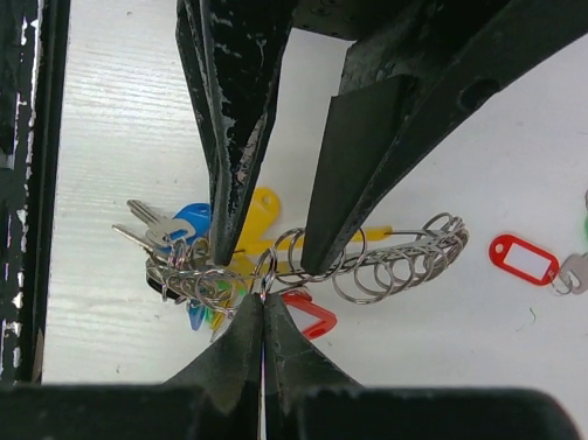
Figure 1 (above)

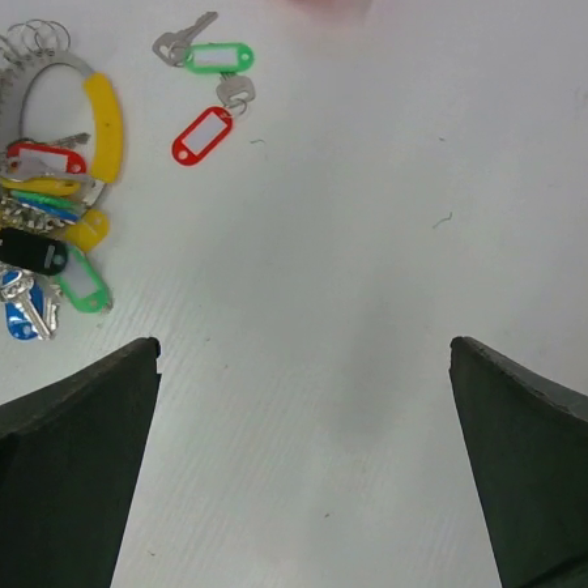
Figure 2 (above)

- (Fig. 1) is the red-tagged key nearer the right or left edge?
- Right
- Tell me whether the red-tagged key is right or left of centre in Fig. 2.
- Left
